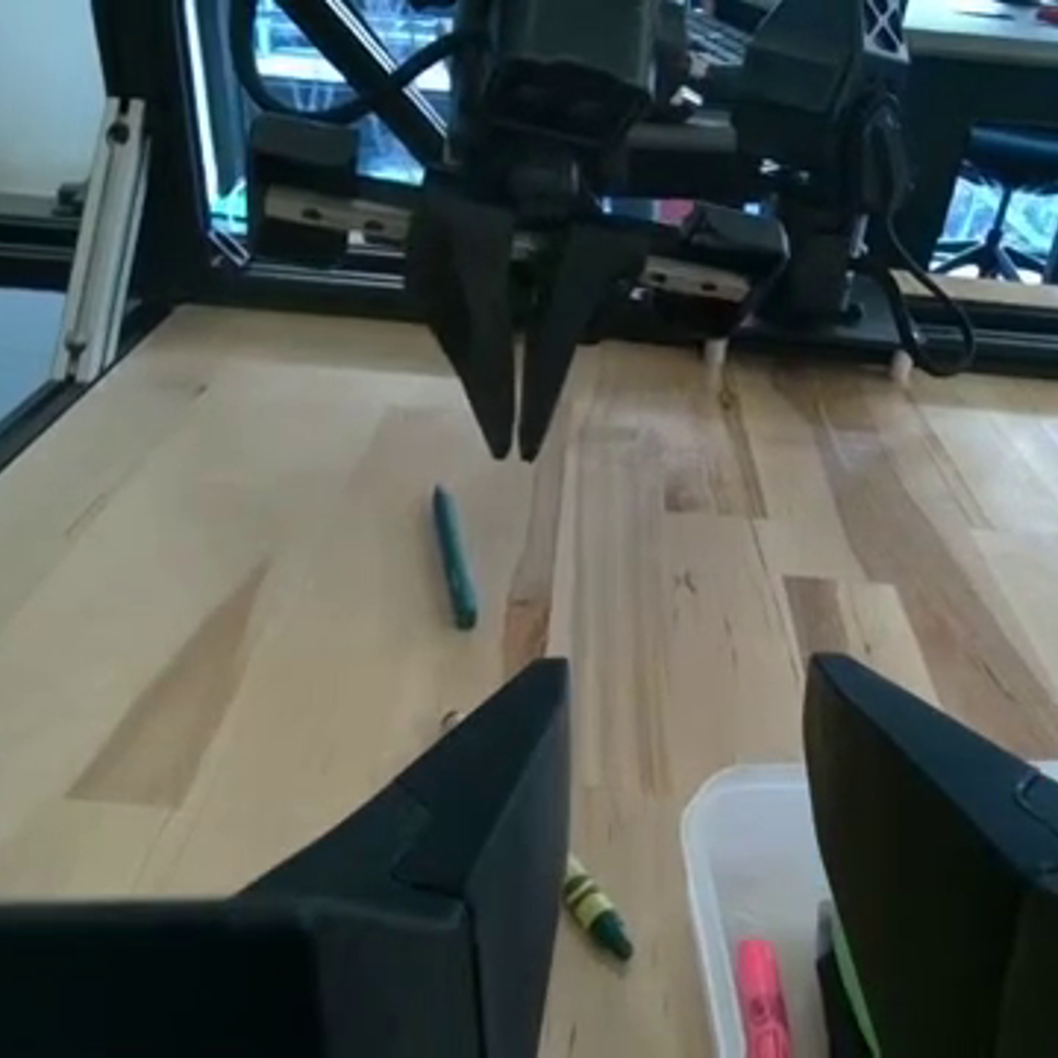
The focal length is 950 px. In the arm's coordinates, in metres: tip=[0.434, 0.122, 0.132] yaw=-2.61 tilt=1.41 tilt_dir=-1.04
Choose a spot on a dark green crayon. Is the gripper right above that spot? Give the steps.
Dark green crayon: pixel (454, 559)
Going straight down, the gripper lands: below the picture
Gap right in the picture ≈ -0.058 m
Gap up in the picture ≈ 0.211 m
Picture right, in the arm's axes = (cos(yaw), sin(yaw)) = (cos(-2.61), sin(-2.61)) = (-0.862, -0.507)
Picture up, in the arm's axes = (-sin(yaw), cos(yaw)) = (0.507, -0.862)
Move = gap right × picture right + gap up × picture up = -0.058 × (-0.862, -0.507) + 0.211 × (0.507, -0.862) = (0.157, -0.152) m
New position = tip + move = (0.434, 0.122) + (0.157, -0.152) = (0.591, -0.030) m
Length of the move = √(0.157² + (-0.152)²) = 0.219 m
Lined up (within 0.02 m)? 0.219 ≥ 0.02, so no
